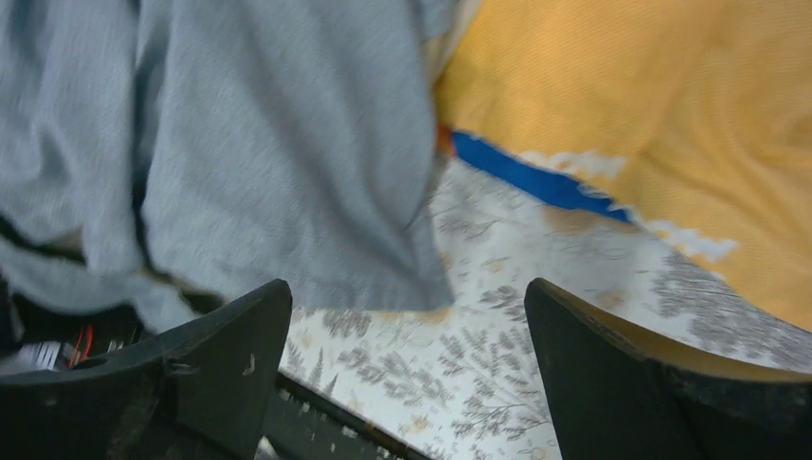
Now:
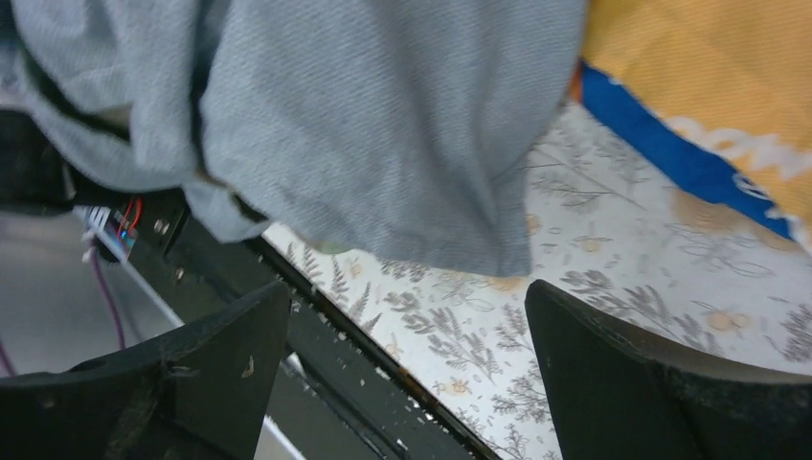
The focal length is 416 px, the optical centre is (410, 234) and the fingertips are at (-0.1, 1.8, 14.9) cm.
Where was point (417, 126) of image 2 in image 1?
[321, 194]
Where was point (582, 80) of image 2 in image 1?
[453, 140]
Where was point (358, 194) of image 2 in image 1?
[283, 255]
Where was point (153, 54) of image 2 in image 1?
[99, 178]
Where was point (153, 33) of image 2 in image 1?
[98, 163]
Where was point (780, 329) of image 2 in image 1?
[651, 294]
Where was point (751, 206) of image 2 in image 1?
[597, 205]
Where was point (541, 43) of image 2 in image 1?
[405, 118]
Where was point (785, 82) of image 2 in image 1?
[582, 113]
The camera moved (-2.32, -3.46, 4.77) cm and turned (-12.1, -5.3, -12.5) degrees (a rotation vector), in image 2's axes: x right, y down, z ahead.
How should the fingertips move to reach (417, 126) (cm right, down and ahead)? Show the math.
Same point in image 1: (321, 194)
Lens distortion: small
With the camera's turn undone = (321, 194) rotated by (12.1, 5.3, 12.5) degrees = (378, 89)
Shift in x = 378 - 417 = -39 px
Pixels from centre = 378 - 410 = -32 px
Depth = (focal length * move right - pixels from centre * move ahead) / shift = (416 * (-2.32) - (-32) * 4.77) / (-39) = (-965.12 - (-152.64)) / (-39) = -812.48 / (-39) = 20.8 cm
Right of the camera = (x - centre x) * depth / focal length = (417 - 410) * 20.8 / 416 = 0.3 cm
Down from the camera = (y - centre y) * depth / focal length = (126 - 234) * 20.8 / 416 = -5.4 cm
From the fingertips = (right, down, depth) - fingertips = (0.3, -5.4, 20.8) - (-0.1, 1.8, 14.9) = (0.4, -7.2, 5.9) cm
Would the fingertips close on that exact spot? no
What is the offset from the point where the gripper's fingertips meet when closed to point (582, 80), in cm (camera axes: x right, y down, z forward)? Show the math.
Same point in image 1: (453, 140)
Lens distortion: small
With the camera's turn undone = (453, 140) rotated by (12.1, 5.3, 12.5) degrees = (528, 57)
Shift in x = 528 - 582 = -54 px
Pixels from centre = 528 - 410 = 118 px
Depth = (focal length * move right - pixels from centre * move ahead) / shift = (416 * (-2.32) - 118 * 4.77) / (-54) = (-965.12 - 562.86) / (-54) = -1527.98 / (-54) = 28.3 cm
Right of the camera: about 11.9 cm
Down from the camera: about -10.6 cm
From the fingertips = (right, down, depth) - fingertips = (11.9, -10.6, 28.3) - (-0.1, 1.8, 14.9) = (12.0, -12.4, 13.4) cm
Would the fingertips close on that exact spot? no
